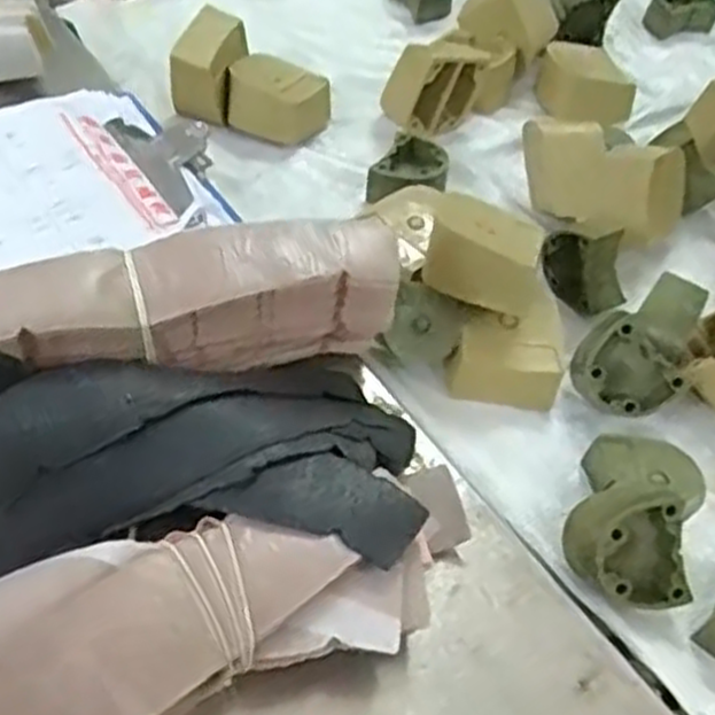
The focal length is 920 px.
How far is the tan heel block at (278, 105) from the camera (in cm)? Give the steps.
Endpoints: (227, 99), (330, 99)
Physical size: about 6.3 cm
Apparent size = 330 - 227 = 103 px
Distance from the camera = focal length * physical size / apparent size = 920 * 6.3 / 103 = 56.3 cm
